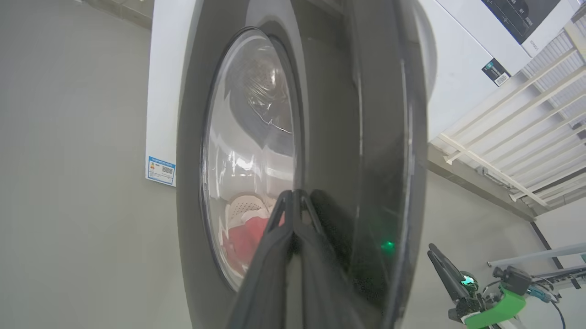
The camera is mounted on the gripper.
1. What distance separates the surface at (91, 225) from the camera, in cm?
56.5 cm from the camera.
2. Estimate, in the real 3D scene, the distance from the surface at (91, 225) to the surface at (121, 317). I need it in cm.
Estimated: 24.5 cm.
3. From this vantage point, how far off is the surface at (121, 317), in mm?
The camera is 482 mm from the surface at (121, 317).
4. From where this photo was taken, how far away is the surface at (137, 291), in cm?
Approximately 52.8 cm.
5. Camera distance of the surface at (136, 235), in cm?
I'd say 60.5 cm.
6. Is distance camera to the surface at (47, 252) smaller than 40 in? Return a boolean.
true
